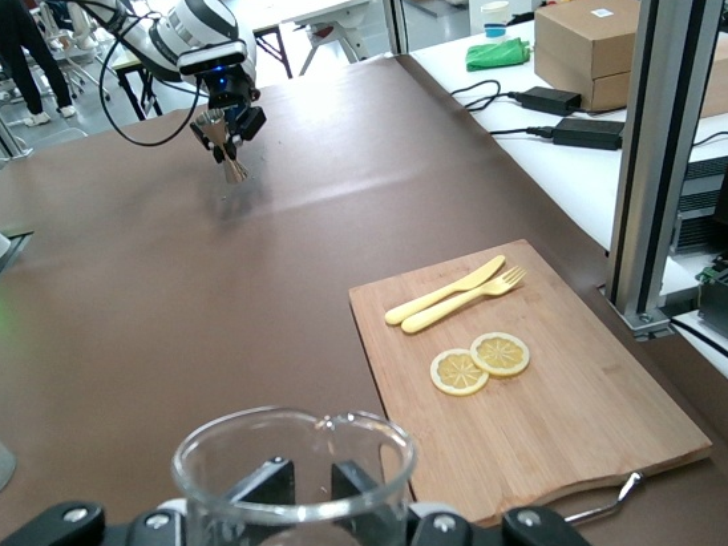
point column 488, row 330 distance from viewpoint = 55 centimetres.
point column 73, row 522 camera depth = 10 centimetres.
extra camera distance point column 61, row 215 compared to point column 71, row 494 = 56 centimetres.
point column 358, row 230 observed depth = 80 centimetres.
